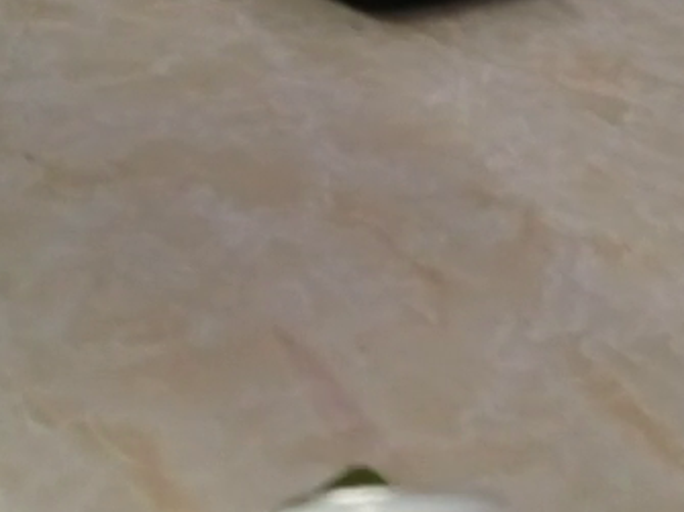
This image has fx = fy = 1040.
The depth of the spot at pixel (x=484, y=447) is 30.5cm.
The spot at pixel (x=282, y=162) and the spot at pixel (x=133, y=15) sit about 18.0cm from each other.
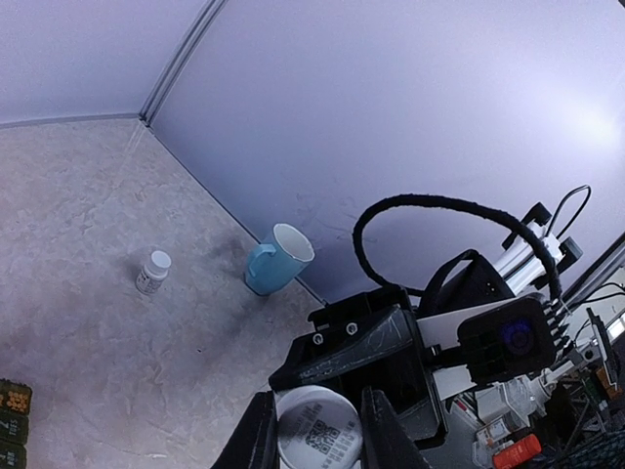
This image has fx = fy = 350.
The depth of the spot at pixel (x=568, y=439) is 244.0cm.
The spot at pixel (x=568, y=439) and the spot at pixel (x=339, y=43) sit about 404.3cm from each other.
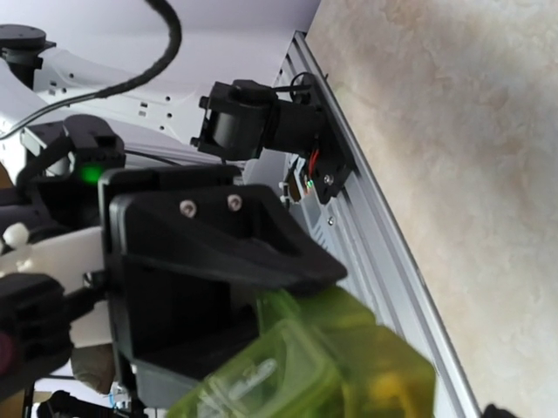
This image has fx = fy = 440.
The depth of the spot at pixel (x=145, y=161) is 76.6cm.
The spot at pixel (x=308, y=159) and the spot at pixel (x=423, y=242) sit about 22.9cm from each other.
